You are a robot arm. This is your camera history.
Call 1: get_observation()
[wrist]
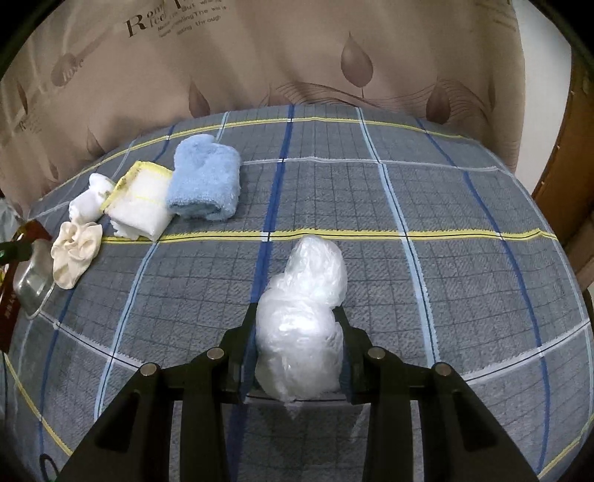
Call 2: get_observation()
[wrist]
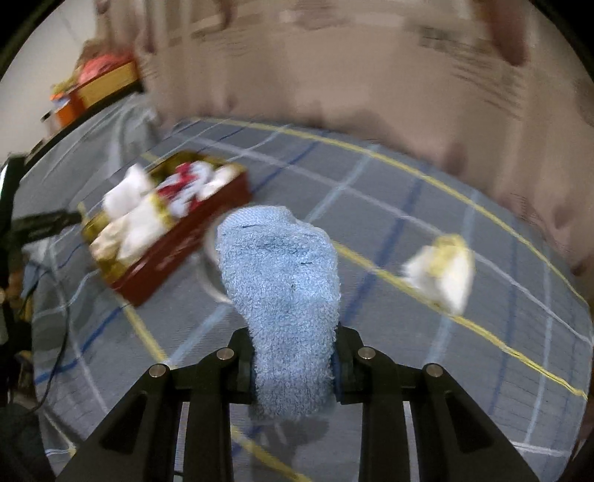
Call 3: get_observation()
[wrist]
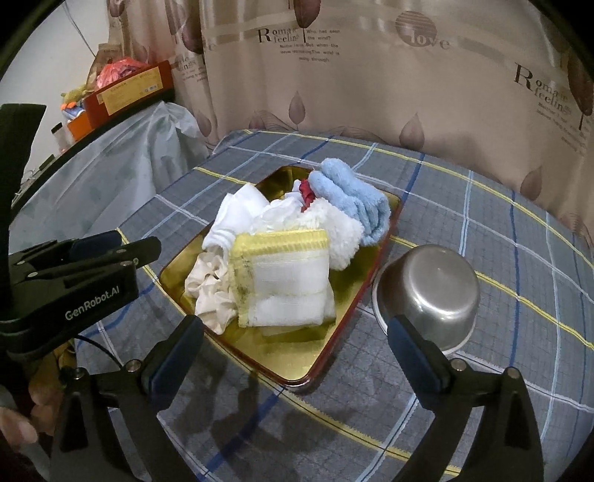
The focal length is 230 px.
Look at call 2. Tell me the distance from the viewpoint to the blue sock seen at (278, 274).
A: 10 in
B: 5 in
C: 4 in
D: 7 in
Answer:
C
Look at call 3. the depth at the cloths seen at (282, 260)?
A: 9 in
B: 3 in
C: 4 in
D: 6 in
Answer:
D
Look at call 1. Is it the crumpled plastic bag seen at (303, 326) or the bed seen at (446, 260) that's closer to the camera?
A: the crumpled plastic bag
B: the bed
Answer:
A
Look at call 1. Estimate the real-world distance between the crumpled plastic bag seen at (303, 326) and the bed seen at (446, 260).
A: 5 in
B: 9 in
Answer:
A
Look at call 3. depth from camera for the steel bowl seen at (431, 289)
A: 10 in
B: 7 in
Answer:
B
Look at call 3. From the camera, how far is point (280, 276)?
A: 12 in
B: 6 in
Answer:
B
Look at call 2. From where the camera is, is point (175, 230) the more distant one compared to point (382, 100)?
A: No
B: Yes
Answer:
A
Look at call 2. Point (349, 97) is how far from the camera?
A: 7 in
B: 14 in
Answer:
B
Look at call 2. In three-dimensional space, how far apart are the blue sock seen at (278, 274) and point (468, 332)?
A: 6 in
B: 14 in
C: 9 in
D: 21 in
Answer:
C
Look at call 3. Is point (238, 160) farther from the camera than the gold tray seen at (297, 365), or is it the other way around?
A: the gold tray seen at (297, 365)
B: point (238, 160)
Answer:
B
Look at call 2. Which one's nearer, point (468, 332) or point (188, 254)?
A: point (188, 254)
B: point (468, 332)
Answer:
B
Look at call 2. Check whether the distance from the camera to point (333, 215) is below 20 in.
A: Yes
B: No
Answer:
A
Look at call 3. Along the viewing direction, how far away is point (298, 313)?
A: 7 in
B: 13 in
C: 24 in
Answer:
A
